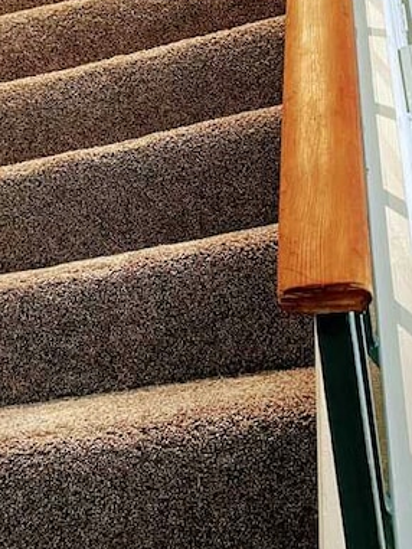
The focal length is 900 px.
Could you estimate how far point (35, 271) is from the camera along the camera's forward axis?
1593mm

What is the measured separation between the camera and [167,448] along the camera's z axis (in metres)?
1.19

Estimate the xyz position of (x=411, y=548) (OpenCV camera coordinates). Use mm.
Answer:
(186, 249, 830)

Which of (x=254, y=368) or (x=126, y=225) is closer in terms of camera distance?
(x=254, y=368)

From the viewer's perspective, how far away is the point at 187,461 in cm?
119

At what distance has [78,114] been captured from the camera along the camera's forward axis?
6.45 feet

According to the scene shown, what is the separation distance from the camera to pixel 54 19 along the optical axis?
7.23 ft

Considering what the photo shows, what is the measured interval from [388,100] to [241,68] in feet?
1.73

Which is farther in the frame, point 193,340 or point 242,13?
point 242,13

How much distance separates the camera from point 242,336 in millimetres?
1426

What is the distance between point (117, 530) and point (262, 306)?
0.41 m

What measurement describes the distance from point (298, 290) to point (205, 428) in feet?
2.41

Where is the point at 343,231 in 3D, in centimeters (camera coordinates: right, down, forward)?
(8, -2, 50)

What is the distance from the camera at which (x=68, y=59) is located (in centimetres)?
221

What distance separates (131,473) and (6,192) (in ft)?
2.52

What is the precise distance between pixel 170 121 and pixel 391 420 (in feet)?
3.78

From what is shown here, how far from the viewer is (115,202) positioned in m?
1.70

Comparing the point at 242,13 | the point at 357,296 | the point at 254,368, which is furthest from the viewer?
the point at 242,13

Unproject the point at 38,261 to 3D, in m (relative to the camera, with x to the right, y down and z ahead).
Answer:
(-0.33, -0.03, 1.76)

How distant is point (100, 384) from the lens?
4.87ft

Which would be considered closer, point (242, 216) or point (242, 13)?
point (242, 216)

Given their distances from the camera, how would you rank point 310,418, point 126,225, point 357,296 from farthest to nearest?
point 126,225
point 310,418
point 357,296

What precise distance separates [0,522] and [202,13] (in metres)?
1.28
